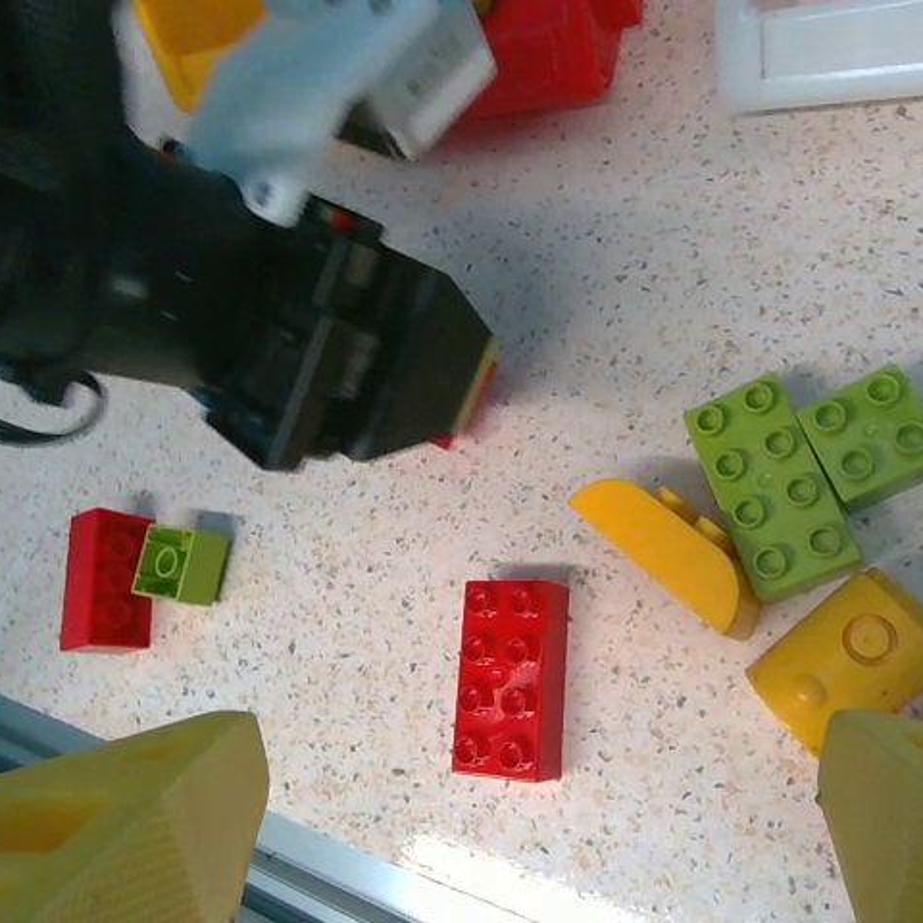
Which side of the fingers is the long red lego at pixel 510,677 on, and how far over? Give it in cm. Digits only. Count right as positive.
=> -0.8
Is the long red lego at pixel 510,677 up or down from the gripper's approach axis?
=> down
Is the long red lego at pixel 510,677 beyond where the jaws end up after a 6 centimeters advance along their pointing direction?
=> Yes.
